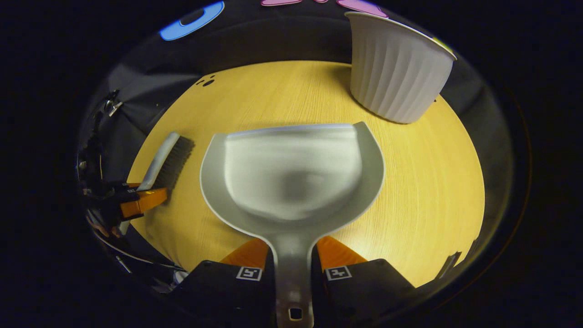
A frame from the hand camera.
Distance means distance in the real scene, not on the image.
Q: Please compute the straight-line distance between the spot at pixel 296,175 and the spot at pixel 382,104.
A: 20.8 centimeters
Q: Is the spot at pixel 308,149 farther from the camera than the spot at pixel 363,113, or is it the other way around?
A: The spot at pixel 363,113
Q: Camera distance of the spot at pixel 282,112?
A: 25.9 centimeters
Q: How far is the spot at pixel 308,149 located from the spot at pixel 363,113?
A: 16.0 centimeters
